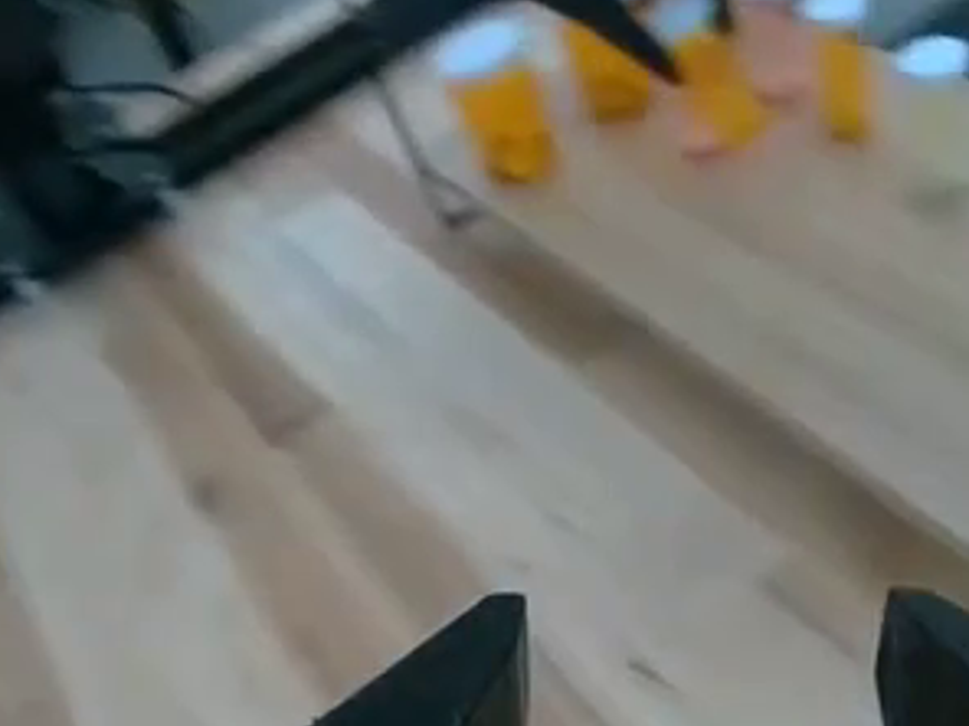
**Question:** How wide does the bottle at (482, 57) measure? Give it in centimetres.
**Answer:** Around 4.1 cm across.

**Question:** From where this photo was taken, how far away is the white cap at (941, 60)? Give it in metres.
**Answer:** The white cap at (941, 60) sits about 0.403 m away.

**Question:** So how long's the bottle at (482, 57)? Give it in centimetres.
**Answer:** It's 7.7 cm long.

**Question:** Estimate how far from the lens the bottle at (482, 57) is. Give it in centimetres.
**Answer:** It's about 49.9 cm away.

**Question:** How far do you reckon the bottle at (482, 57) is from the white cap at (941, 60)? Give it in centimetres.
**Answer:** Roughly 21.2 cm in a straight line.

